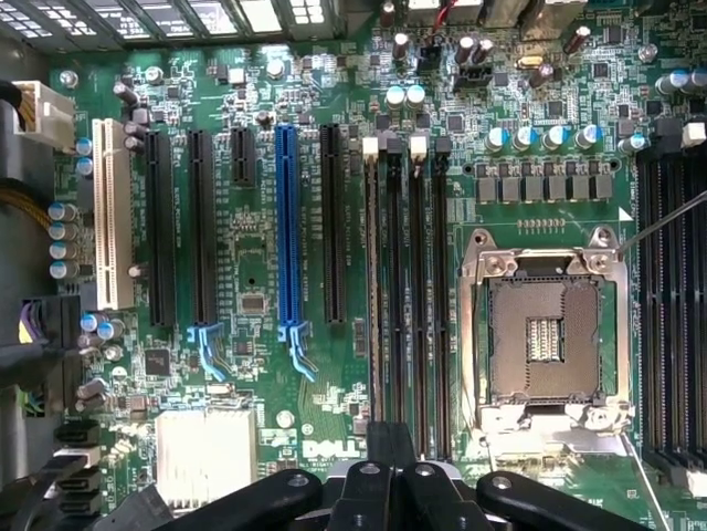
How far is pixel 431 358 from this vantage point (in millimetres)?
203

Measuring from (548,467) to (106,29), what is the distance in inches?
11.20

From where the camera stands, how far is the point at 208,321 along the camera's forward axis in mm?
200

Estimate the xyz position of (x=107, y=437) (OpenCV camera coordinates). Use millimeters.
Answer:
(-120, 81, 210)

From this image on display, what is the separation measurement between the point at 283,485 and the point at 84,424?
16.6 cm

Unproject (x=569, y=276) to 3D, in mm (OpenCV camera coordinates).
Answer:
(99, 2, 198)

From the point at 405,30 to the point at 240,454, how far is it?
0.694ft

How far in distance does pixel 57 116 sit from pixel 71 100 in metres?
0.018

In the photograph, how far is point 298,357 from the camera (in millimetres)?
206

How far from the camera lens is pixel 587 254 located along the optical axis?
19.7cm

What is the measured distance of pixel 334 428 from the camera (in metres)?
0.207

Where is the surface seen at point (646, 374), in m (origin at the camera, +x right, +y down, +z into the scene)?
(0.135, 0.048, 0.197)

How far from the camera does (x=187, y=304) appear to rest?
20.8 centimetres

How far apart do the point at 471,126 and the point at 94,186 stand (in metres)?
0.174

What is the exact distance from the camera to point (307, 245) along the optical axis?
0.206 metres

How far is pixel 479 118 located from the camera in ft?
0.662

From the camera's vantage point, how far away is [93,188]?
20.4cm

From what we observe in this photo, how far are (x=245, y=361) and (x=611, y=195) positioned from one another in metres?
0.185
